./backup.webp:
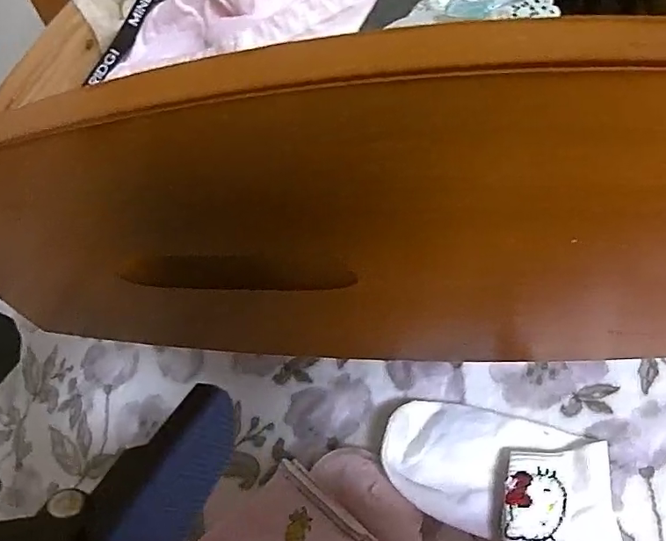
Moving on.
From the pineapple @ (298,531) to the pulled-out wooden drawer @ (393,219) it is 25.1 centimeters.
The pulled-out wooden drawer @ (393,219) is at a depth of 14.1 centimeters.
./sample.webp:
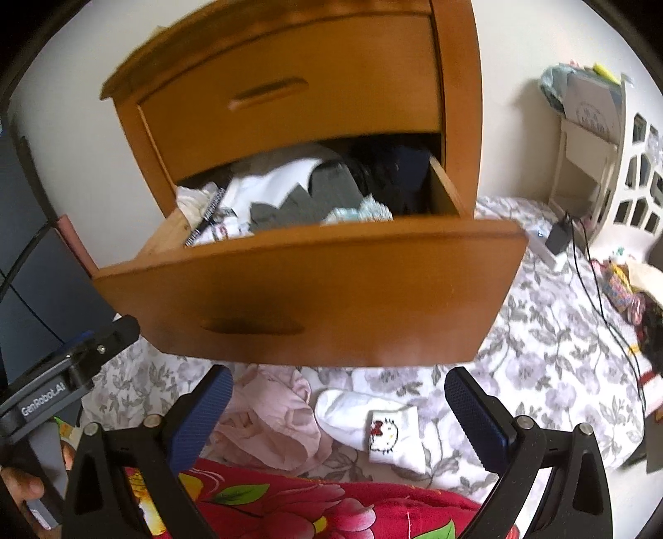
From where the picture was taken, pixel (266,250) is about 13.5 centimeters away.
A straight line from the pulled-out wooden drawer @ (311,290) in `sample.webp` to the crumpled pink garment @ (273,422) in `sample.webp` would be 20.9 centimeters long.
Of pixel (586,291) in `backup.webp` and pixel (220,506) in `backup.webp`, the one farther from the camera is pixel (220,506) in `backup.webp`.
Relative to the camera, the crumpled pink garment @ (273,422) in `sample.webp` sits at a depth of 27.3 centimeters.
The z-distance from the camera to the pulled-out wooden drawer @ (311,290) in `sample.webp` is 15.6 centimeters.
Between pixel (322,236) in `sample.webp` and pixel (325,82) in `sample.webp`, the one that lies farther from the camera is pixel (325,82) in `sample.webp`.
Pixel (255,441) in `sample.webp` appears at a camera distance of 28.5 centimeters.
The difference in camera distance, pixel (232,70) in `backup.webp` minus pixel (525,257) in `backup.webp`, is -2.7 centimeters.
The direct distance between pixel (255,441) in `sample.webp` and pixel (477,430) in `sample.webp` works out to 30.4 centimeters.
